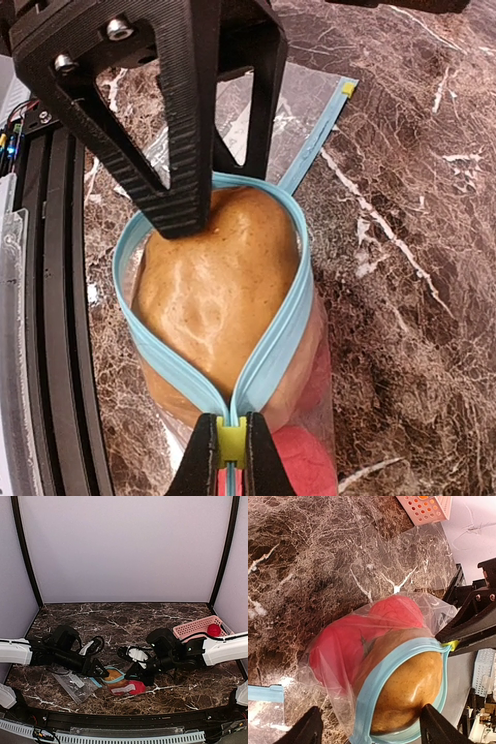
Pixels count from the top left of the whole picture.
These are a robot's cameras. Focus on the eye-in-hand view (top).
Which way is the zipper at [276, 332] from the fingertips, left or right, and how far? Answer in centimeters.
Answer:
Right 1.2 centimeters
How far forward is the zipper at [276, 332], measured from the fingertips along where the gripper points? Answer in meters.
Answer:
0.012 meters
